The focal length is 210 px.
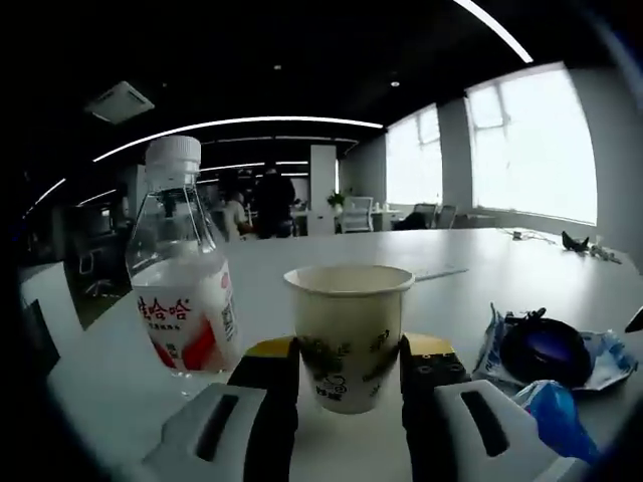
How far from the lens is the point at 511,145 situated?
5.545 feet

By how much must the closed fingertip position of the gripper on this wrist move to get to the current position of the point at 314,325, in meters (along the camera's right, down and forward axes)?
(-0.009, -0.016, -0.036)

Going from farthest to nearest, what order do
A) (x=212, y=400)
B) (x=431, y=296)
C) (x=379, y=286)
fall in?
(x=431, y=296)
(x=379, y=286)
(x=212, y=400)

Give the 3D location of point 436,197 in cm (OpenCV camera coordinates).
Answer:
(151.7, -81.3, 313.4)

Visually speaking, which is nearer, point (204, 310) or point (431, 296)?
point (204, 310)

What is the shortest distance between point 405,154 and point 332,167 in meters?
2.315

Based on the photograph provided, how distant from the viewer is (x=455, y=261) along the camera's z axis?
1.586 feet

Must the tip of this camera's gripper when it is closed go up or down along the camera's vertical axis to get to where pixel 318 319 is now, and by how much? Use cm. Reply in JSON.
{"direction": "up", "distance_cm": 2.0}

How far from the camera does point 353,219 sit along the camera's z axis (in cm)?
321.3

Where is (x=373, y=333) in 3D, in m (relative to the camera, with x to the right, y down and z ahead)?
(0.013, 0.037, 0.086)

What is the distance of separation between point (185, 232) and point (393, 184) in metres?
4.452

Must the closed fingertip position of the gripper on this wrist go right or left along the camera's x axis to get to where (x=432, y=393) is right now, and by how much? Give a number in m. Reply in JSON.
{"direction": "right", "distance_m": 0.033}

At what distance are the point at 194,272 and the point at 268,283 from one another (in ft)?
1.002

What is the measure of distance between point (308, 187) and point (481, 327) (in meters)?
5.623

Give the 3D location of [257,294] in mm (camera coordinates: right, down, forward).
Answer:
(-136, 75, 318)

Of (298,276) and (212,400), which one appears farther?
(298,276)

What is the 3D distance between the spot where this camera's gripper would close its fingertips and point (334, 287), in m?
0.027

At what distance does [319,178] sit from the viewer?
17.764 feet

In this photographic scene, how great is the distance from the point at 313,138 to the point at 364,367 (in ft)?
18.659

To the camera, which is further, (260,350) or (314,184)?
(314,184)

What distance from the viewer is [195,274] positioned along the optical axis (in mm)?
74

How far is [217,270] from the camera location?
0.282ft

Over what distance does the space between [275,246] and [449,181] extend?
9.628 ft

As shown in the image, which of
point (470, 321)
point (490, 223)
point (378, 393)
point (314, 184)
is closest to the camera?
point (378, 393)

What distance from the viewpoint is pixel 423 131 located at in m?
3.192

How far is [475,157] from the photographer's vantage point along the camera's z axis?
225.4 centimetres

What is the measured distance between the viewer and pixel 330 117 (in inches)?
141.77
